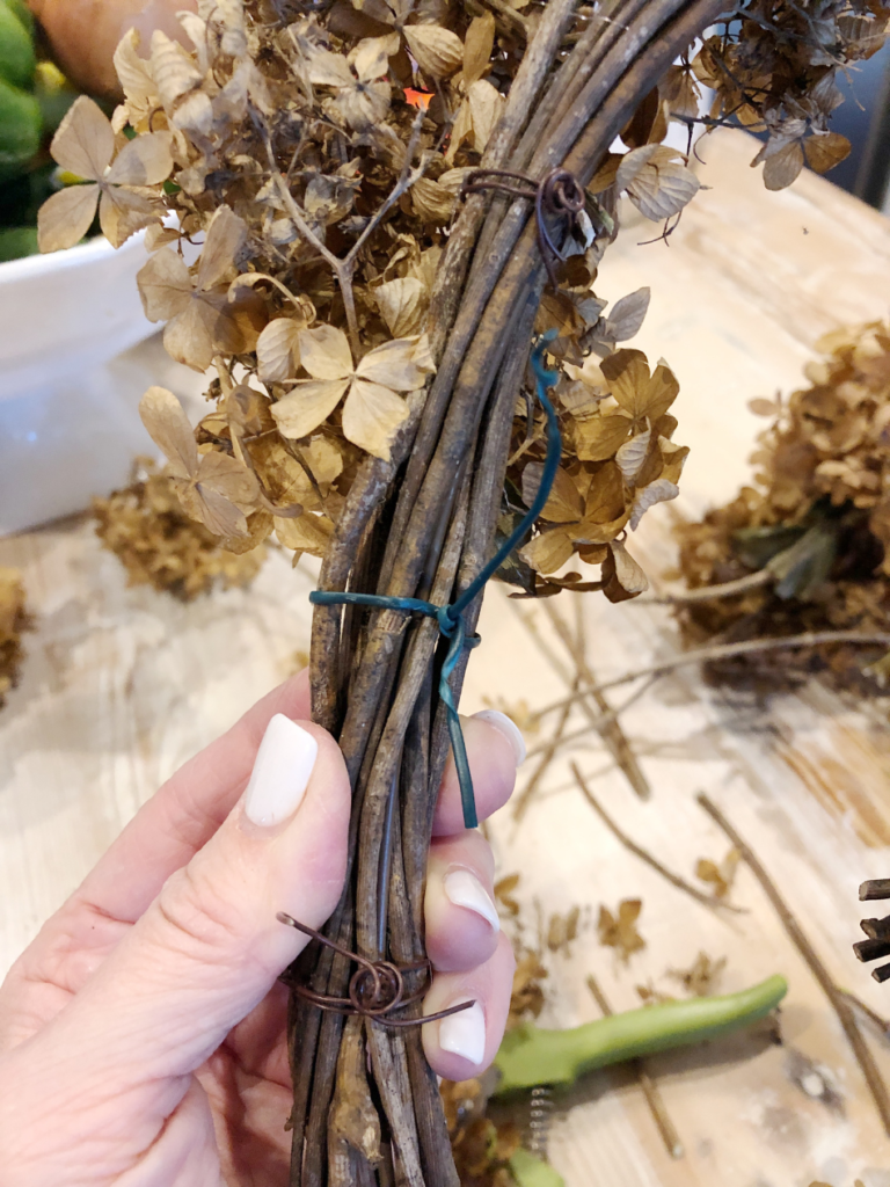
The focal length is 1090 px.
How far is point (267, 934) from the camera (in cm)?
20.6
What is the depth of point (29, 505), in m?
0.42
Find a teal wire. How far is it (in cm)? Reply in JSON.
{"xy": [473, 590], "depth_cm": 18.7}
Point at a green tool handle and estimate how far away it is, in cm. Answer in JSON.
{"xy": [628, 1035], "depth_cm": 30.5}
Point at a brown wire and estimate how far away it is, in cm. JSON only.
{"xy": [367, 984], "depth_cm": 20.6}
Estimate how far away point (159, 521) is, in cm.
39.8
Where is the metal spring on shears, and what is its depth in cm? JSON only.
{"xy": [540, 1121], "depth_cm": 30.5}
